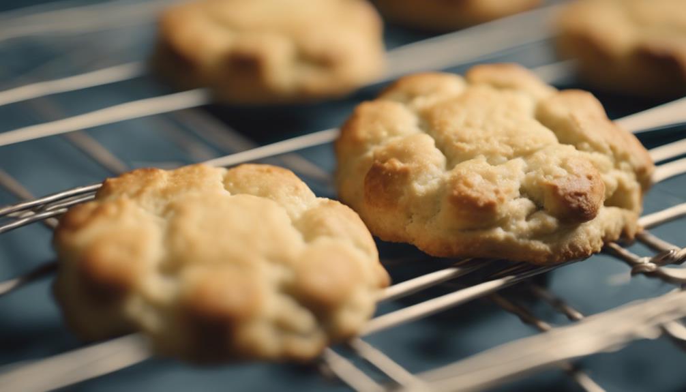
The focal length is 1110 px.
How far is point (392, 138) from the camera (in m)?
0.26
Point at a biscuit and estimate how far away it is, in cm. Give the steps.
Location: (216, 263)
Edge pixels: (57, 249), (386, 274)
Span in the image = √((386 − 57)² + (274 − 249)²) = 330 px
Physical span ≈ 6.3 cm
Distance = focal length × physical span ÷ span in the image = 1110 × 6.3 ÷ 330 = 21.2 cm
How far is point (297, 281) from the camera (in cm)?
21.0
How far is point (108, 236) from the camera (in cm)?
21.5
